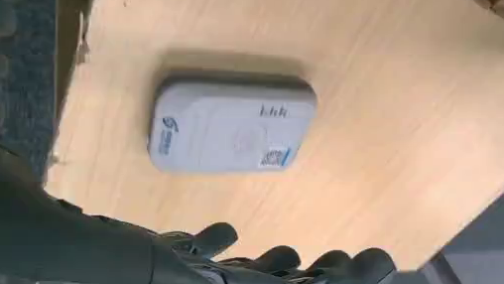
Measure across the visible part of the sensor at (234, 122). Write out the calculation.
True size ≈ 12.6 cm
Opposite edges: (151, 119), (309, 126)
Size in the image = √((309 - 151)² + (126 - 119)²) = 158 px
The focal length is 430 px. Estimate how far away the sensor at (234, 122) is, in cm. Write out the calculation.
Depth = focal length · true size / size in the image = 430 · 12.6 / 158 = 34.3 cm
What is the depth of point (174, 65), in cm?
30.2
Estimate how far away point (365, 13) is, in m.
0.334
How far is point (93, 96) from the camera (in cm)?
29.6
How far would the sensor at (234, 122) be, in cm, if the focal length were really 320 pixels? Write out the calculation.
Depth = focal length · true size / size in the image = 320 · 12.6 / 158 = 25.5 cm
